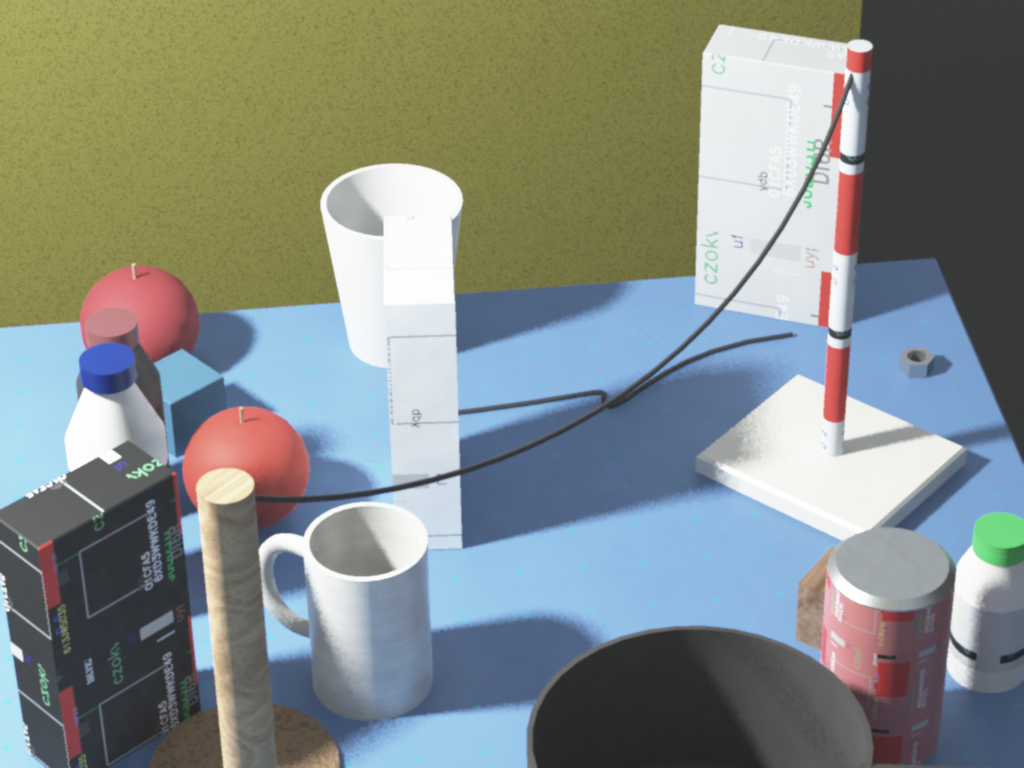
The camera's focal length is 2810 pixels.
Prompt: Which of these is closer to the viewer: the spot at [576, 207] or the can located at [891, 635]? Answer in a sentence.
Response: The can located at [891, 635] is nearer.

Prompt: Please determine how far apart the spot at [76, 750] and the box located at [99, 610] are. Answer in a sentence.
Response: I get 0.09 metres.

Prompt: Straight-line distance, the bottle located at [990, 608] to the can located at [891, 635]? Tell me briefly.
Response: Just about 0.10 metres.

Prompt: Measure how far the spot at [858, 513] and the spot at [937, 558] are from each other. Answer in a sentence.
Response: That's roughly 0.20 metres.

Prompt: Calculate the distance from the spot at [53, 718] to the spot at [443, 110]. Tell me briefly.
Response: Close to 0.77 metres.

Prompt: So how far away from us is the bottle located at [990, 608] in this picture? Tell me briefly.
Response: Estimated at 1.51 metres.

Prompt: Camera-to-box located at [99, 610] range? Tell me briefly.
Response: 1.44 metres.

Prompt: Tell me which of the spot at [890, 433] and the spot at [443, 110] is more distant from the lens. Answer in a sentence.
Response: The spot at [443, 110] lies farther out.

